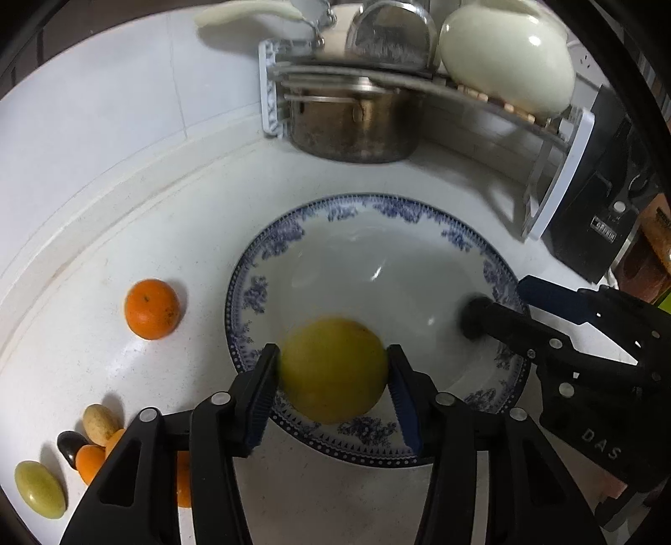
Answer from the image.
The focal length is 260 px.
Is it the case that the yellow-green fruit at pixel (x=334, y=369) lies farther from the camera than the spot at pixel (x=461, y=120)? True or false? False
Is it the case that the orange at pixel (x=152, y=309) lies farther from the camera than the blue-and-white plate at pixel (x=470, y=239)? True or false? False
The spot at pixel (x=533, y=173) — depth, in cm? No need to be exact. 27 cm
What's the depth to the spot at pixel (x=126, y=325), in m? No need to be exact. 0.15 m
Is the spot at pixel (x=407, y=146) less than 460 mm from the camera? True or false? True
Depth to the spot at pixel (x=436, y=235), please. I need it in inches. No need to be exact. 8 in
